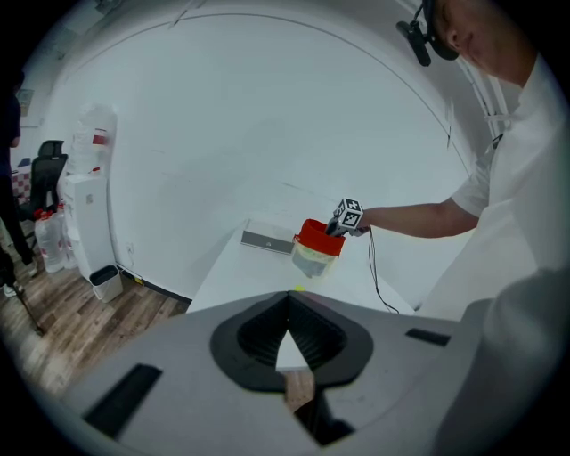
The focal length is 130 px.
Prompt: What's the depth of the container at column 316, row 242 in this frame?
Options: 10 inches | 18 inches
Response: 18 inches

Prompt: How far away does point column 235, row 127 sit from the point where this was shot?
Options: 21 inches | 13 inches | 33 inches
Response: 21 inches

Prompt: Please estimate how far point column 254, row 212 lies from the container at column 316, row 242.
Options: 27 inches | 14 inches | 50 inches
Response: 14 inches

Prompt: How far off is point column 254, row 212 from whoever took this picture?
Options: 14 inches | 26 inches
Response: 26 inches

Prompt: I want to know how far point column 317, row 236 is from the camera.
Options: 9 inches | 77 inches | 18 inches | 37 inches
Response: 18 inches

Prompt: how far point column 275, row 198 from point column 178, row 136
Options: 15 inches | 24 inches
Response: 24 inches

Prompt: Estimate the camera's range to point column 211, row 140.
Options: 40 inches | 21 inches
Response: 21 inches

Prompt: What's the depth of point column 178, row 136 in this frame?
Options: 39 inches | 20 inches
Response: 20 inches

